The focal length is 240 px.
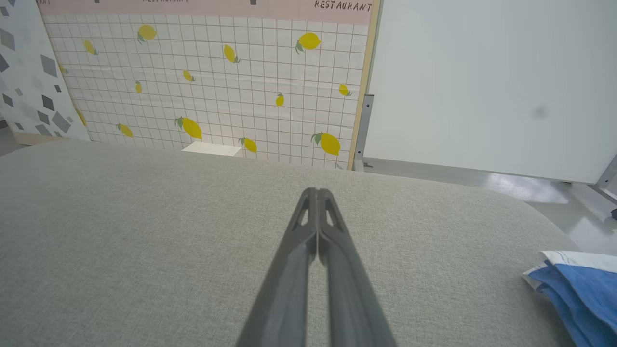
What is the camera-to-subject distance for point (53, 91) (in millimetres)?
1005

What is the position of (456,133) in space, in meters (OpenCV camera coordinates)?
(0.630, -0.169, 1.000)

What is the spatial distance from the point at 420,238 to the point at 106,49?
1.221 meters

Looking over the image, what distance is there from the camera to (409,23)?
832 mm

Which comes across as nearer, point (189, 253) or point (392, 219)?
point (189, 253)

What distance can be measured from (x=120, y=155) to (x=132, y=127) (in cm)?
75.4

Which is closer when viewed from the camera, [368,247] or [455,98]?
[368,247]

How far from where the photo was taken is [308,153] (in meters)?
0.972

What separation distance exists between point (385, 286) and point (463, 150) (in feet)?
3.349

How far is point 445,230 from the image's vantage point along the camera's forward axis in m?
0.318

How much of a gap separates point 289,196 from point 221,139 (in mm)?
753

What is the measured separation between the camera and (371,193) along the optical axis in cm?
38.2

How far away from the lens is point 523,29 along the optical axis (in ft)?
2.572

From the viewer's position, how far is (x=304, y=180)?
1.328 ft

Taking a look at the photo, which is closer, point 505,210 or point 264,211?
point 264,211

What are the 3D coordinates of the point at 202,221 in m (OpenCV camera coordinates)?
(-0.132, 0.061, 0.297)

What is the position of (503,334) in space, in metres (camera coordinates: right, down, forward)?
(0.175, 0.144, 0.204)

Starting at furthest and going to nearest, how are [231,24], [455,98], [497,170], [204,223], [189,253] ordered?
[497,170] → [455,98] → [231,24] → [204,223] → [189,253]

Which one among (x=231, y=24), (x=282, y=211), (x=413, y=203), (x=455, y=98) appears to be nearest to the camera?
(x=282, y=211)

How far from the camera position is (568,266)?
21.8cm

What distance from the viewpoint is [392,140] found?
1059 millimetres

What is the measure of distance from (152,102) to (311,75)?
0.672 m

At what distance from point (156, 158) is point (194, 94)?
1.890ft
